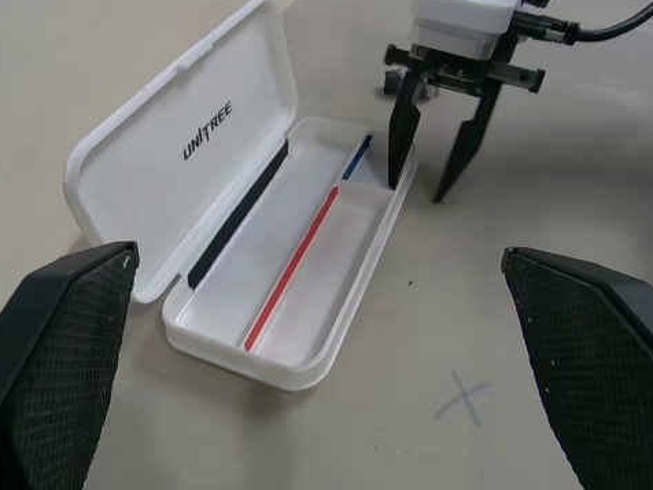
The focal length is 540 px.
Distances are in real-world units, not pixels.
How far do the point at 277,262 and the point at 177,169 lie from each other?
7.5 cm

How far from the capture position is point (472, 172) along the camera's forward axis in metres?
0.368

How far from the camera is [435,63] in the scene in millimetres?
312

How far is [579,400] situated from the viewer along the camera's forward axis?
0.081 metres

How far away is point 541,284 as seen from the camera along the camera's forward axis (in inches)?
3.70

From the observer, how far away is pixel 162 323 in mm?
291

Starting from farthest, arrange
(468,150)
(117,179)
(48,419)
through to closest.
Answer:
(468,150) > (117,179) > (48,419)

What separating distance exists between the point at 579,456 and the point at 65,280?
0.078m

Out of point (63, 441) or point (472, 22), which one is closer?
point (63, 441)

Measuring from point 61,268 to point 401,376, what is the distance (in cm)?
20.7

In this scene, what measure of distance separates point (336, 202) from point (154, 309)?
127 mm

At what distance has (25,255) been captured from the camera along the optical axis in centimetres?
33.4

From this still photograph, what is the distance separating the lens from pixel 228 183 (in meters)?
0.336

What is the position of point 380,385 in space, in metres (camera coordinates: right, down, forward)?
(0.025, 0.066, 0.260)

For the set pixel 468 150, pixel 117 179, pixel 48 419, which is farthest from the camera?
pixel 468 150

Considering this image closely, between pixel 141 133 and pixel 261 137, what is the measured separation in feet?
0.414

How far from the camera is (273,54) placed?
1.170ft

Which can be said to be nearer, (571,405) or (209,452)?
(571,405)

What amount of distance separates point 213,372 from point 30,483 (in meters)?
0.215

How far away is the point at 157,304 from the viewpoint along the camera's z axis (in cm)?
29.7

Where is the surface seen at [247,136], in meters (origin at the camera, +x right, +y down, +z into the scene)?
(-0.052, -0.071, 0.347)

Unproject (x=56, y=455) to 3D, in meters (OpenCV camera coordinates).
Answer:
(-0.034, 0.026, 0.066)

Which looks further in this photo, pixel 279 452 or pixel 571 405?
pixel 279 452
